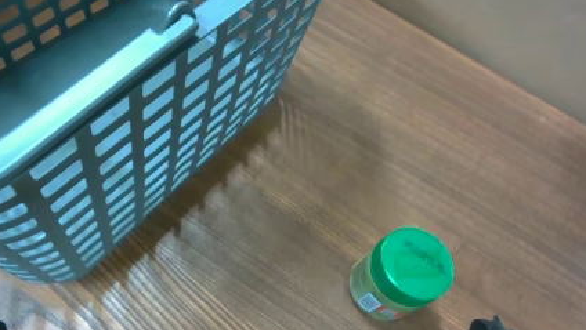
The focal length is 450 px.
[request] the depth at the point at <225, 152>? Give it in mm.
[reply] I'd estimate 508 mm.
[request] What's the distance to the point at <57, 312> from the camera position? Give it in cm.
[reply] I'd estimate 37.7 cm.
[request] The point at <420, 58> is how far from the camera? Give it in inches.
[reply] Around 26.1 in.
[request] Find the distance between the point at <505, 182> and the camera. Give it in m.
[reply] Close to 0.575 m.
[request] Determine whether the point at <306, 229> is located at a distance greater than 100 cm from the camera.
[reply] no
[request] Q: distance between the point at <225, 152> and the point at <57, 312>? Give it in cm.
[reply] Around 23.9 cm.
